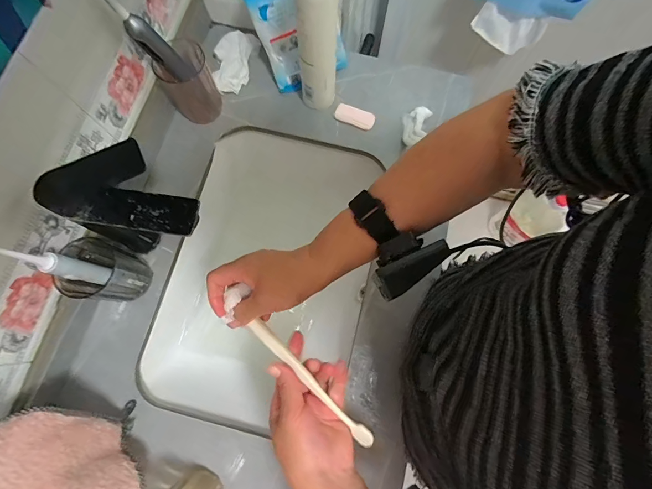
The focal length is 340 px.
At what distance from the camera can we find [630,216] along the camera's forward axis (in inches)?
7.23

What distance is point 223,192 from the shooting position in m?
0.578

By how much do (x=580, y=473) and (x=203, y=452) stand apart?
41.5 centimetres

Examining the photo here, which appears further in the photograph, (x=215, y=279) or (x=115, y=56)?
(x=115, y=56)

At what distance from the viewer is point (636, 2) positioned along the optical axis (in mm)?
580

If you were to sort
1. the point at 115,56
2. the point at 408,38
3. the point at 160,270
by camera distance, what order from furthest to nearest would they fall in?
1. the point at 408,38
2. the point at 160,270
3. the point at 115,56

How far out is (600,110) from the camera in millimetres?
210

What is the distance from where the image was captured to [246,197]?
1.917 ft

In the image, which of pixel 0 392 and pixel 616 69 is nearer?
pixel 616 69

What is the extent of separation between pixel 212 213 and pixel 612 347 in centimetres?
54.0

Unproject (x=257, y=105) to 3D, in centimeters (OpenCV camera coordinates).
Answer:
(-11.0, -22.2, 54.7)

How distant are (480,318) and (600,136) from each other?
0.535 ft

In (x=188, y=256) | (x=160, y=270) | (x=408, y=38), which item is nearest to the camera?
(x=160, y=270)

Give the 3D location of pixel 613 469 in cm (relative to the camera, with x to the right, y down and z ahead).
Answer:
(13.4, 10.5, 16.0)

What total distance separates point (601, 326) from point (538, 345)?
0.042 m

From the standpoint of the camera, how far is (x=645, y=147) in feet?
0.627

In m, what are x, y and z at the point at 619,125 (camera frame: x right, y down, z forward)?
(0.171, -0.069, 0.200)

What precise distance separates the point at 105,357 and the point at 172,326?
0.339 feet

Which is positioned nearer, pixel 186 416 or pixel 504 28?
pixel 186 416

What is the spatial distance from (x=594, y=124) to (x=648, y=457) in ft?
0.589

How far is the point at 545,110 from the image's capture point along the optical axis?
0.786 feet

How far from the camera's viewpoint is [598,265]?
18.3cm

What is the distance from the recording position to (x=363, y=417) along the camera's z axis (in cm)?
44.6
